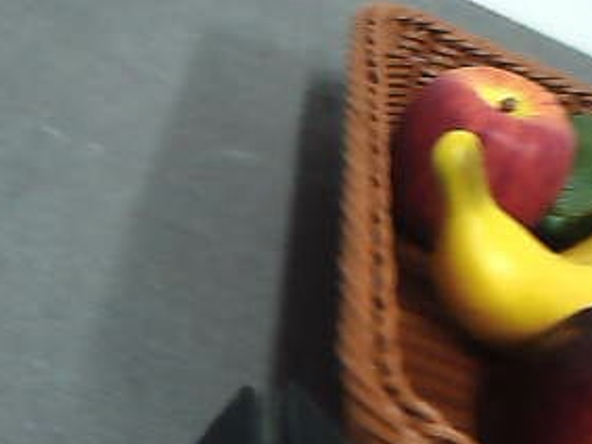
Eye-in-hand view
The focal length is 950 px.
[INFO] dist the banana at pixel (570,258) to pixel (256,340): 12 cm.
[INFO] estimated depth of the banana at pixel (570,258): 36 cm.
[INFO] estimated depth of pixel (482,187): 31 cm.
